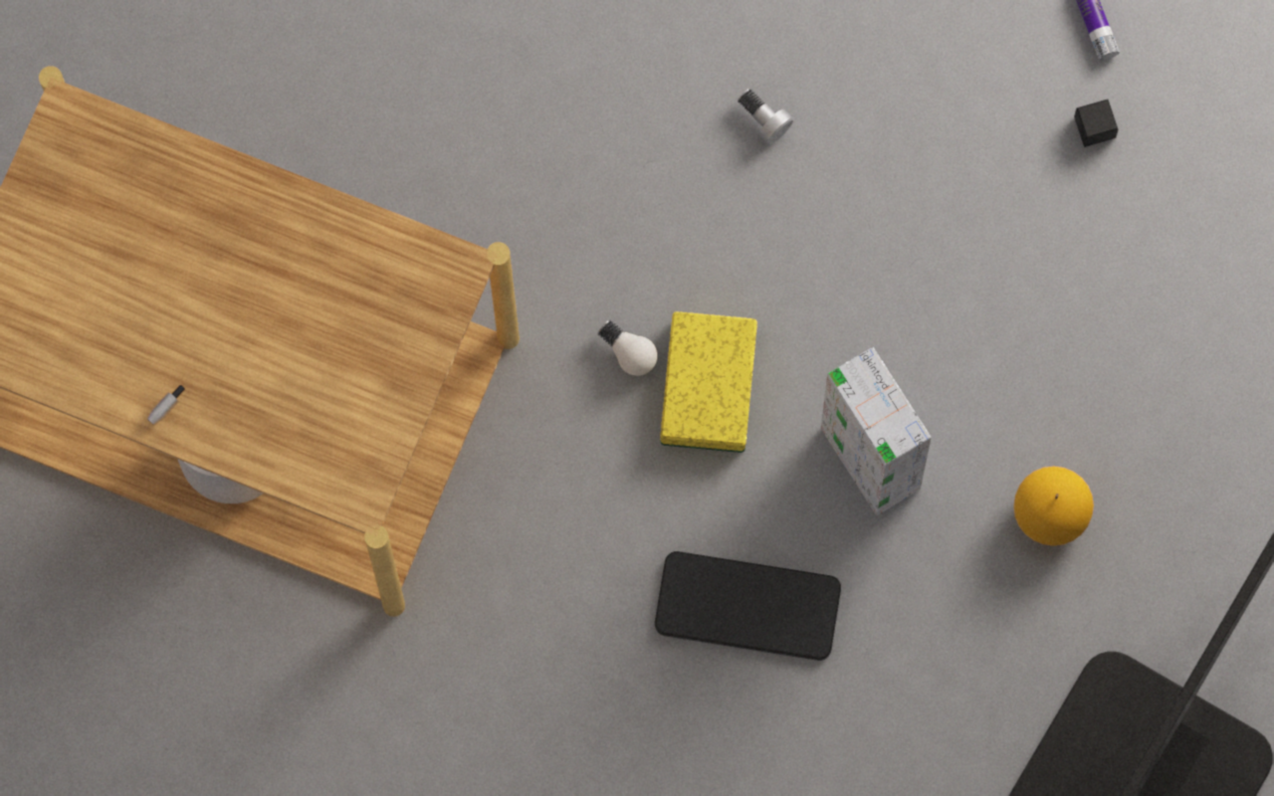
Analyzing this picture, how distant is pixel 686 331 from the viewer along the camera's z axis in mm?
4200

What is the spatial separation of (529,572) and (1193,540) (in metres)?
0.54

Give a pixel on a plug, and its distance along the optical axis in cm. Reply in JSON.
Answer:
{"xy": [164, 406], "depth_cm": 393.6}

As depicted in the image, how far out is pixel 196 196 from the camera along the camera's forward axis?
3987 millimetres

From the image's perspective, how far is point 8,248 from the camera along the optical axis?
156.62 inches

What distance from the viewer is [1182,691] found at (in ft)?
12.15

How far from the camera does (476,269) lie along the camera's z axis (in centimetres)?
397.2

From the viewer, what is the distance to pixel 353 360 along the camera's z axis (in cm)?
395.5

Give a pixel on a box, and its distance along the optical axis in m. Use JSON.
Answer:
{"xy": [875, 431], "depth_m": 4.020}

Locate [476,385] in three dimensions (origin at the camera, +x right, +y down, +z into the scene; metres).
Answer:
(-0.131, -0.010, 4.211)

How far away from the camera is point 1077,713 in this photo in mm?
4141

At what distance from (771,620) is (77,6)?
778 millimetres

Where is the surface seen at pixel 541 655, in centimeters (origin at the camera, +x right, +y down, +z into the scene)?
(-7.7, 20.8, 416.5)

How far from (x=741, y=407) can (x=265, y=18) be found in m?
0.52

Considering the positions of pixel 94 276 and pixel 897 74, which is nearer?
pixel 94 276

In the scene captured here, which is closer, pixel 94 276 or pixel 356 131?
pixel 94 276

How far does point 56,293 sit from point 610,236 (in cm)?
51.1

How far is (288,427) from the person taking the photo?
12.935ft
